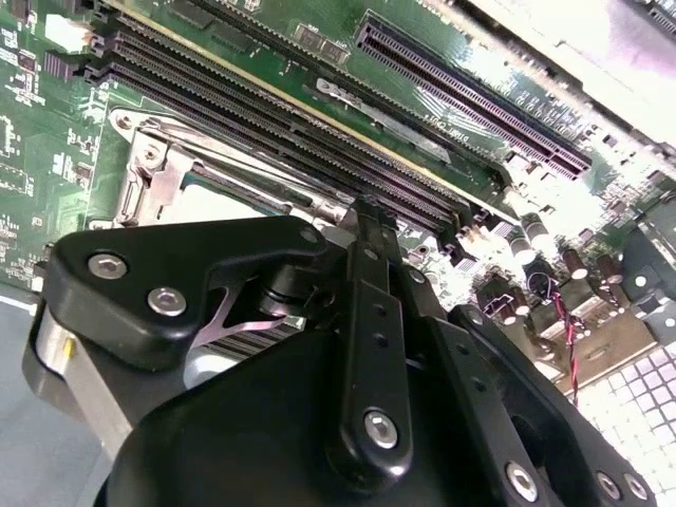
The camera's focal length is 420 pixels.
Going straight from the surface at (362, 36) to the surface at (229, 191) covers 75 millimetres.
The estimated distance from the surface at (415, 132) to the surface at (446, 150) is 13 millimetres.
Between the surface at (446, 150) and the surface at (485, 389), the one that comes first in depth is the surface at (485, 389).
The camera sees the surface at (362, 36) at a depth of 116 millimetres.
